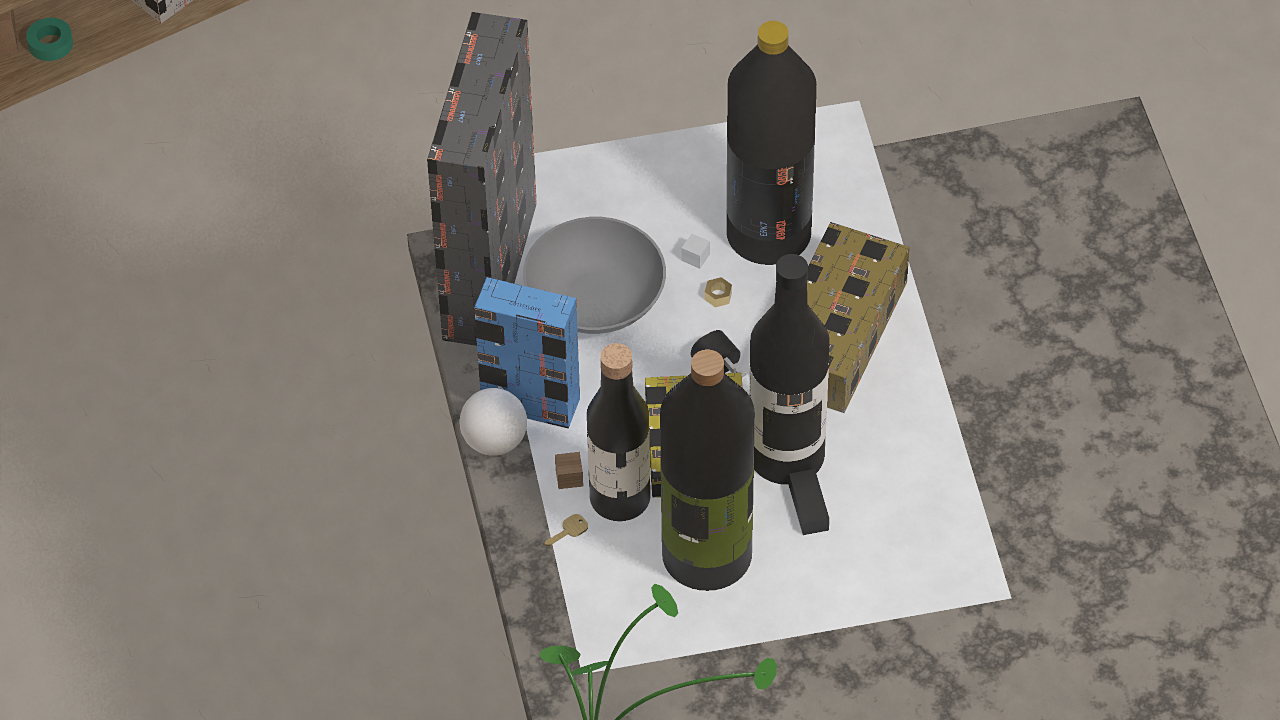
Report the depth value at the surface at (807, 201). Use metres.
4.15 meters or so.
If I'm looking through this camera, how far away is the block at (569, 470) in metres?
4.02 meters from the camera.
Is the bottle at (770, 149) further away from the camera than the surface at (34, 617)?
Nope.
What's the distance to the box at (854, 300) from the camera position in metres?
Its depth is about 4.09 meters.
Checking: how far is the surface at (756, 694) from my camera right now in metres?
About 3.89 meters from the camera.
